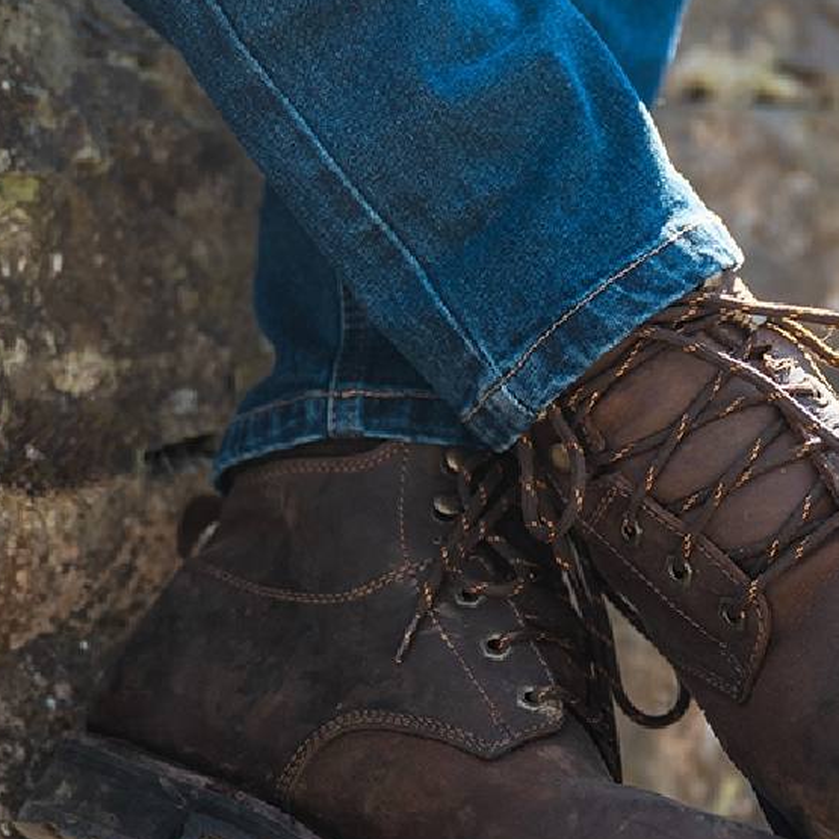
Q: How far off is the brown leather boot at x=434, y=782 from whoever took this picture?
A: 927 mm
Q: how far away is the jeans hem at x=600, y=327 from the camera in this shot
A: 912 mm
